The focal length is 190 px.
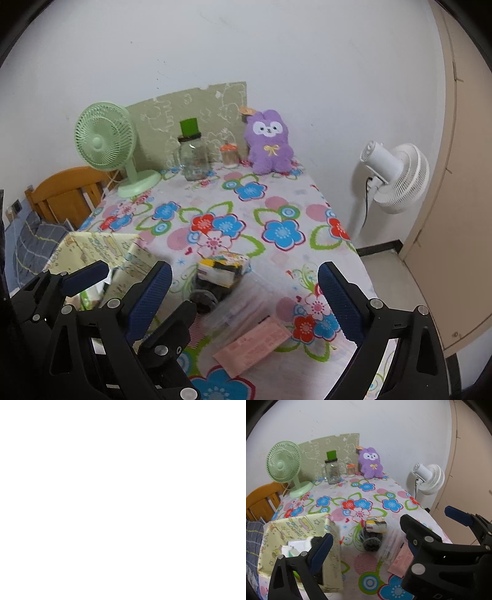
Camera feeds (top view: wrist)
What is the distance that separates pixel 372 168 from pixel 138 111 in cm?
86.1

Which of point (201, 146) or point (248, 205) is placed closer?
point (248, 205)

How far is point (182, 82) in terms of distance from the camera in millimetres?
502

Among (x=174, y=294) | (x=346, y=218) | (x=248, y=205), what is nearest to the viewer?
(x=174, y=294)

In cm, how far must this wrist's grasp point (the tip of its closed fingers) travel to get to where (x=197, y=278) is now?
14.3

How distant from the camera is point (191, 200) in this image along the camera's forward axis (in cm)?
47.1

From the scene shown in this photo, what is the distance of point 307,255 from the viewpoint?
296 mm

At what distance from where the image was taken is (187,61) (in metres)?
0.460

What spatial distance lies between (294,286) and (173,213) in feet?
1.052

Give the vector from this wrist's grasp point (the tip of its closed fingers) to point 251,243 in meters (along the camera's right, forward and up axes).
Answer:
(0.013, 0.205, -0.021)

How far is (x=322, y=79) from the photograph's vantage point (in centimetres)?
49.9

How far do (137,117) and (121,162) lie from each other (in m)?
0.227

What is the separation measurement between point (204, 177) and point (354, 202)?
2.295 ft

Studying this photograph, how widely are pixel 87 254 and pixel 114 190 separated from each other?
416 mm

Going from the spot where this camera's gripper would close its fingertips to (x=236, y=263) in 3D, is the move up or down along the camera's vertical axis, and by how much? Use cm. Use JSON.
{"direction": "down", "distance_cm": 3.5}

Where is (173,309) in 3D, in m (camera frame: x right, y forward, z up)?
(-0.103, 0.235, -0.144)

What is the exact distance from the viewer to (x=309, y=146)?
0.653 metres

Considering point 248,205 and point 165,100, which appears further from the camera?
point 165,100

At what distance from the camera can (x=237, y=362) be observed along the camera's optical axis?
6.55 inches

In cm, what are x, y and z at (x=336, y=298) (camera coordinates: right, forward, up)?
(4.9, 8.4, -4.7)

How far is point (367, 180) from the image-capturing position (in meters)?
0.577

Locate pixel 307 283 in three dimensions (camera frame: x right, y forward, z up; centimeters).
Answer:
(9.4, 25.4, -10.7)

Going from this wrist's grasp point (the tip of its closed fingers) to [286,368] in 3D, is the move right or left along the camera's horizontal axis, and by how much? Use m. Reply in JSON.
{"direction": "right", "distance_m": 0.048}

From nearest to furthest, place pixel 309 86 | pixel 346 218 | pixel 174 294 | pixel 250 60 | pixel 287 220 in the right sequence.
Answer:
pixel 174 294
pixel 287 220
pixel 250 60
pixel 309 86
pixel 346 218

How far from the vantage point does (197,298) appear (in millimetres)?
215

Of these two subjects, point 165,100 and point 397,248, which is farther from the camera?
point 397,248

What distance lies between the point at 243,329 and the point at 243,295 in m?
0.045
